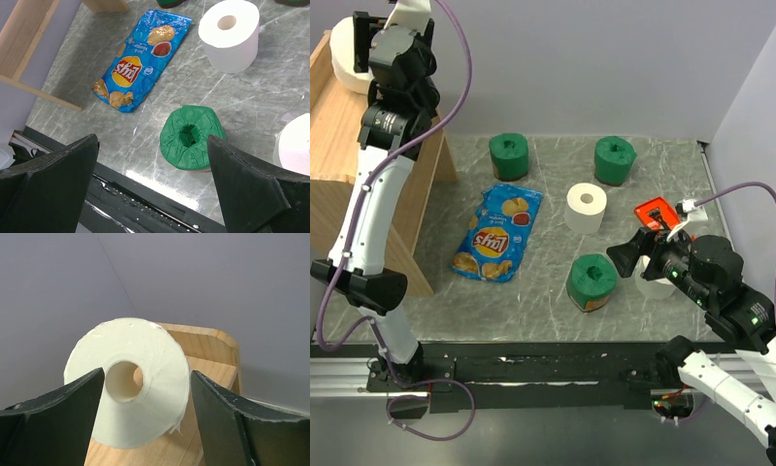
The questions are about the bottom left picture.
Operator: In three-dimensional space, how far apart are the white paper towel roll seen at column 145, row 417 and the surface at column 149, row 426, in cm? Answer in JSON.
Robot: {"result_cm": 0.8}
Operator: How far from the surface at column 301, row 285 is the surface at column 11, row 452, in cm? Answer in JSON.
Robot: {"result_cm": 44.9}
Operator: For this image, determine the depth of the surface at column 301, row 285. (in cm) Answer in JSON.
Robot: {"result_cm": 34.3}
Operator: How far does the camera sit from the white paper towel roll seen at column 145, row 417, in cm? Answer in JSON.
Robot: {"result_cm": 15.5}
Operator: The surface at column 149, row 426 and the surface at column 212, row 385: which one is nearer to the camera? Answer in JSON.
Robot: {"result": "surface at column 212, row 385"}
